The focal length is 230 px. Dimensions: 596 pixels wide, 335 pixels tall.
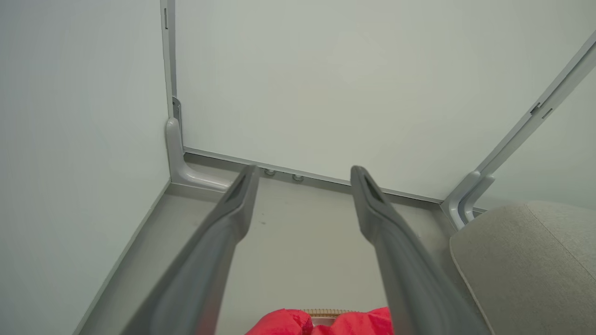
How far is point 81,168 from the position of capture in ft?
0.906

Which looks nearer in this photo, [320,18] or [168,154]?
[320,18]

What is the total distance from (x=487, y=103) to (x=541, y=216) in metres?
0.313

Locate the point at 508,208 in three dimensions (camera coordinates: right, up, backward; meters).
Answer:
(0.493, -0.114, -0.512)

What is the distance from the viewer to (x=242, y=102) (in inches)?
23.59

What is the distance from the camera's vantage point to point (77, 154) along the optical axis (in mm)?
265

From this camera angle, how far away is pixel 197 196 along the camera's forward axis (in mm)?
661

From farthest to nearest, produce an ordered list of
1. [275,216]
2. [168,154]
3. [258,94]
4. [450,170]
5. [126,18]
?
1. [450,170]
2. [275,216]
3. [258,94]
4. [168,154]
5. [126,18]

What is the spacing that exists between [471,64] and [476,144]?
0.891 feet

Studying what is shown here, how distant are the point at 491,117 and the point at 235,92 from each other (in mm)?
716

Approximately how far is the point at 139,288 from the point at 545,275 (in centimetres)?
79.4

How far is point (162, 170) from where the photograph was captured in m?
0.522

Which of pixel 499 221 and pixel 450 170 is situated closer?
pixel 499 221

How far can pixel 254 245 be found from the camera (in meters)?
0.596

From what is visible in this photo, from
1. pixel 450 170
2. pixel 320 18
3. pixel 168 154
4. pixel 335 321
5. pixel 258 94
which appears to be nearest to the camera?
pixel 335 321

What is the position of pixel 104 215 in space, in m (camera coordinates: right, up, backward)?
(-0.303, -0.088, -0.344)

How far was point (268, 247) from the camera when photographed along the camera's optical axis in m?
0.602

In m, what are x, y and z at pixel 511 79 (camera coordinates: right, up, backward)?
(0.555, 0.209, -0.564)

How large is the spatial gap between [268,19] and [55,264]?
53.9 centimetres

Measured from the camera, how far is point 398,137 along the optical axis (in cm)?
66.9

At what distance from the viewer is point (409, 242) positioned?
0.069m

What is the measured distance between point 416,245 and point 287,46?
0.533 metres

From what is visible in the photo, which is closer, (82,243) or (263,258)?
(82,243)
